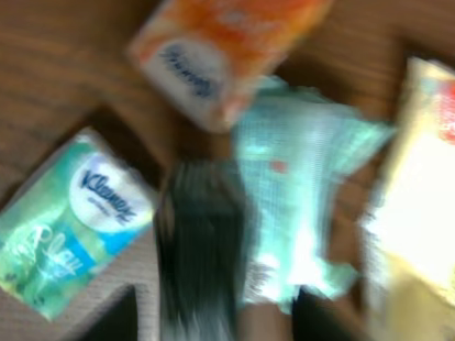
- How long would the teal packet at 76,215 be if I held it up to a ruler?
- approximately 73 millimetres
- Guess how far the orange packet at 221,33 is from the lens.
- approximately 146 millimetres
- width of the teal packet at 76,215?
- approximately 49 millimetres
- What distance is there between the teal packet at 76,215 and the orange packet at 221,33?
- approximately 95 millimetres
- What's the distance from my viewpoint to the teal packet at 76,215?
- approximately 147 millimetres
